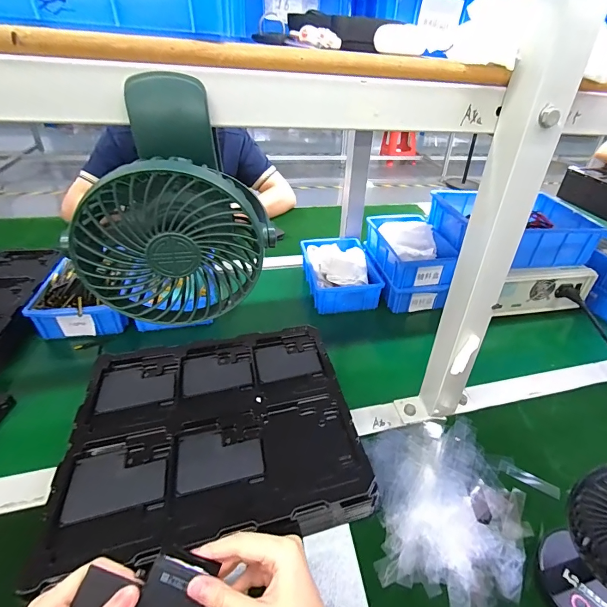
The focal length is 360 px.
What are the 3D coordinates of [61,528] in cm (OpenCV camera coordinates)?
(-22.2, 20.8, 38.7)

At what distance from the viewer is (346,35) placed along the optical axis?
0.333 metres

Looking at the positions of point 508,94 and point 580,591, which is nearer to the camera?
point 508,94

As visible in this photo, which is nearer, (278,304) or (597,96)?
(597,96)

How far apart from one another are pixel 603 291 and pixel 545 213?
0.699 ft

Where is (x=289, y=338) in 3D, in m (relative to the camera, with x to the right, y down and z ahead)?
(-0.019, 0.054, 0.598)

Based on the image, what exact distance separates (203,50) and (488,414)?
0.562m

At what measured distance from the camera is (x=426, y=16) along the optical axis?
36.2 centimetres

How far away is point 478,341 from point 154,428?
1.323ft

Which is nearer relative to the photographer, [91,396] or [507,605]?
[507,605]

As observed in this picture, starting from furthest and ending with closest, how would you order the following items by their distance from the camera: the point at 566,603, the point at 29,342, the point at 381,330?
1. the point at 381,330
2. the point at 29,342
3. the point at 566,603

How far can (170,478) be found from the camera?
42.3 centimetres

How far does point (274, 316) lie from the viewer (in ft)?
2.562

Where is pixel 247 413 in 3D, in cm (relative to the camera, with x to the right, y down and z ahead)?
(-6.7, 13.6, 48.4)

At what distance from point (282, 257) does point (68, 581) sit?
2.136 ft

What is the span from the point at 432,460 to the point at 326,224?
0.765 m

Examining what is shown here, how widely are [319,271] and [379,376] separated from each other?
15.02 inches

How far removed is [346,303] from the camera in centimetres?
70.1

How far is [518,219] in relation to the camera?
343 mm

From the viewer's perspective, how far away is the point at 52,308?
0.621 m

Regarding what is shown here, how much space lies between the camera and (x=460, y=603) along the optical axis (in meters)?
0.365

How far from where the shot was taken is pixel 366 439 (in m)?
0.505

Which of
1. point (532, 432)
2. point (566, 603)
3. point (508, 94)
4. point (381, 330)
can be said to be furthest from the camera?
point (381, 330)
